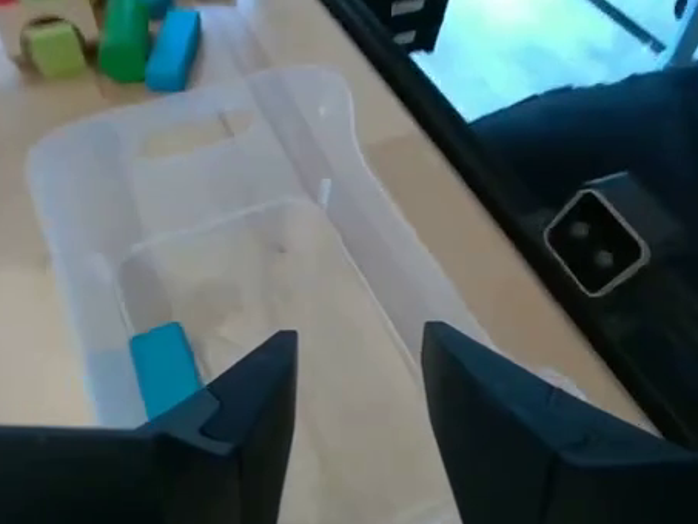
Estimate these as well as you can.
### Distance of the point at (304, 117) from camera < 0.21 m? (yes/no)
no

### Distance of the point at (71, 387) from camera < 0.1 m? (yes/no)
no

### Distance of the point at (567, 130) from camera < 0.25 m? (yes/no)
no

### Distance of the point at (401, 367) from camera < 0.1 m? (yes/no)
no

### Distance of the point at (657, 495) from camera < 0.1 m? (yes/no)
yes

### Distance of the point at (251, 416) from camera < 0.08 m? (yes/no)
yes

